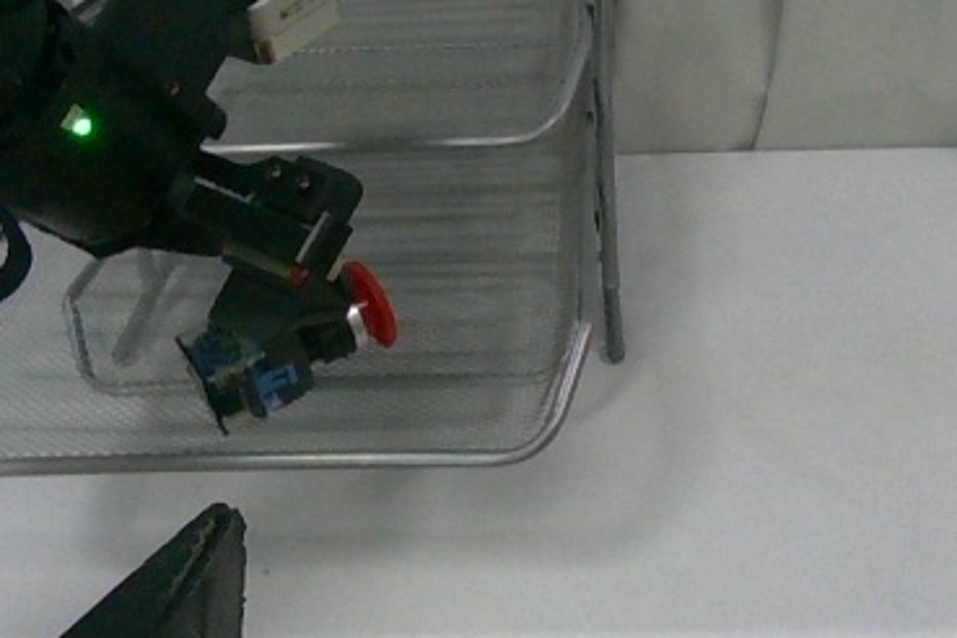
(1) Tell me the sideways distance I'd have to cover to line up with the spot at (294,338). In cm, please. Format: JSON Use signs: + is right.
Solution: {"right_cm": -9.6}
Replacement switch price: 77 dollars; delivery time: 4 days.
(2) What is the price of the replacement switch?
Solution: The replacement switch costs 77 dollars.
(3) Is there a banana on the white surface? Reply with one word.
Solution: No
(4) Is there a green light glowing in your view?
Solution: Yes, a small green light is glowing on the dark robot arm.
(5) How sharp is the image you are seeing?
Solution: The image is somewhat soft and grainy, with fine details blurred.
